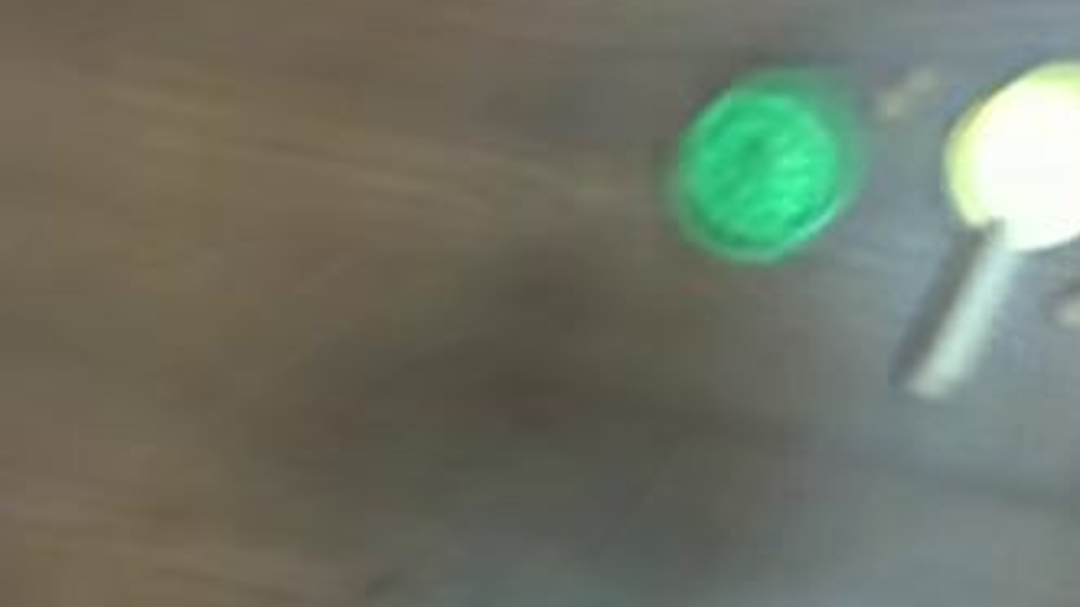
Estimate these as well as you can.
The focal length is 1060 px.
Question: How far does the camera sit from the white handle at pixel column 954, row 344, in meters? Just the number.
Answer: 0.333

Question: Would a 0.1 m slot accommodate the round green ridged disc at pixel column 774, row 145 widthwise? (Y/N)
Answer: Y

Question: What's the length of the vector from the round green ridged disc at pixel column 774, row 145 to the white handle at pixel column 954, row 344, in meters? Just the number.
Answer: 0.084

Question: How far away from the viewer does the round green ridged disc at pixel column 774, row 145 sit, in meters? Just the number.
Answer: 0.322

